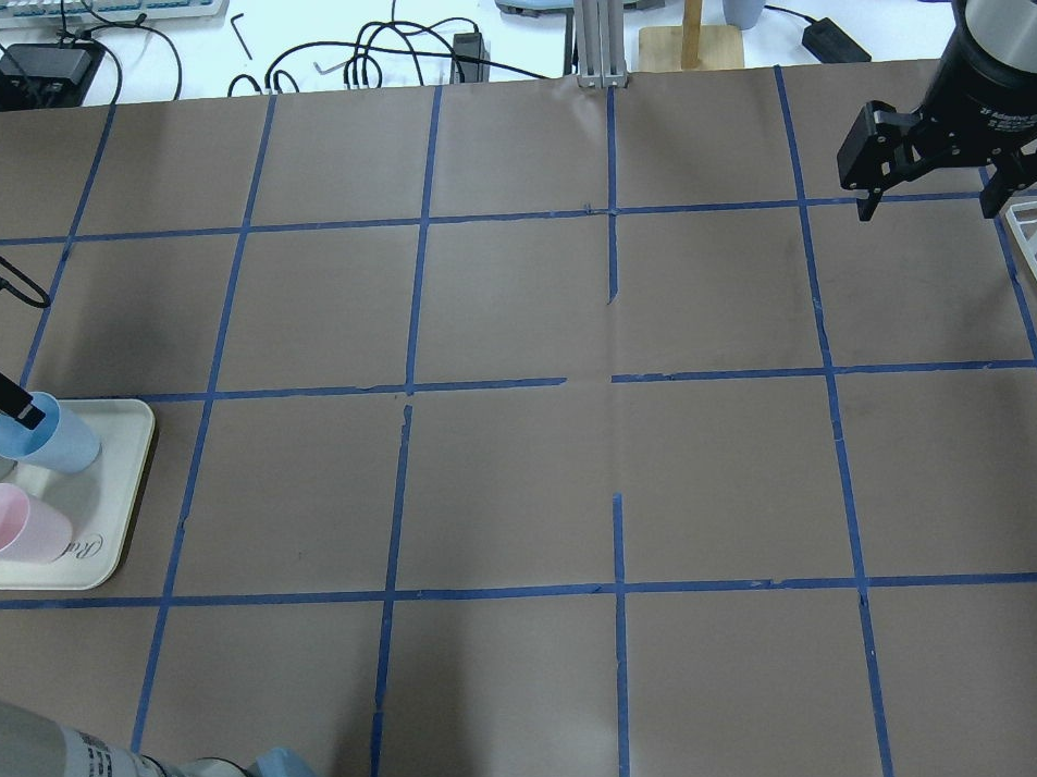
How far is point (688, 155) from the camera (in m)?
1.012
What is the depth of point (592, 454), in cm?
84.7
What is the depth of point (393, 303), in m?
0.943
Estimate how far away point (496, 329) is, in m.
0.918
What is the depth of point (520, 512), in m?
0.826
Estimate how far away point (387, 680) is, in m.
0.761
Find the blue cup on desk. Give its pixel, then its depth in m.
(743, 14), 1.177 m
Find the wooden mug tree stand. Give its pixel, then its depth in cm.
(694, 45), 114.9 cm
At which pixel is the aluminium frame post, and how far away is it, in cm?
(600, 24), 97.2 cm
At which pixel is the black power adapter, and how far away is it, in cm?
(823, 38), 116.2 cm
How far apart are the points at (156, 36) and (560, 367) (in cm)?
99.1
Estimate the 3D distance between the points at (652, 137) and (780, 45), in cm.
32.6
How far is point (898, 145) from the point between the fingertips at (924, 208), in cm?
7.7
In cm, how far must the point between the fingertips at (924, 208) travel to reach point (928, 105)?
12.4
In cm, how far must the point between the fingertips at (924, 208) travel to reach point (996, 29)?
19.4
